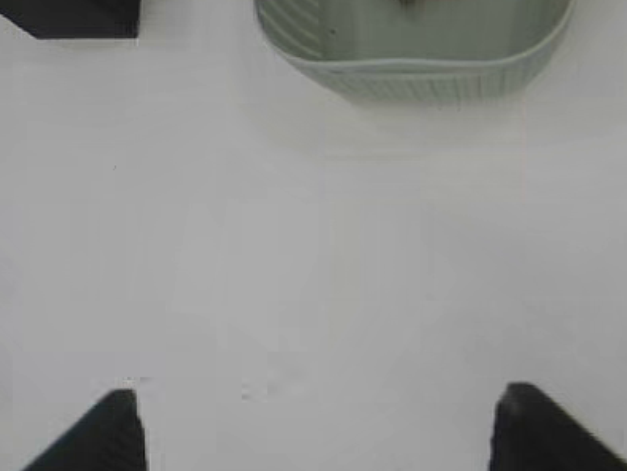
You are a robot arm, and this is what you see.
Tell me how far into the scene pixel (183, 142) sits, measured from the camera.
479 millimetres
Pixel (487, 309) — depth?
419 millimetres
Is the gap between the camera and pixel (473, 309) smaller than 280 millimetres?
no
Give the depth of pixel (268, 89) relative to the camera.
469 millimetres
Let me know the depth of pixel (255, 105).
470 millimetres
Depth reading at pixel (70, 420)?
474 millimetres
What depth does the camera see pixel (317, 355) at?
440 millimetres
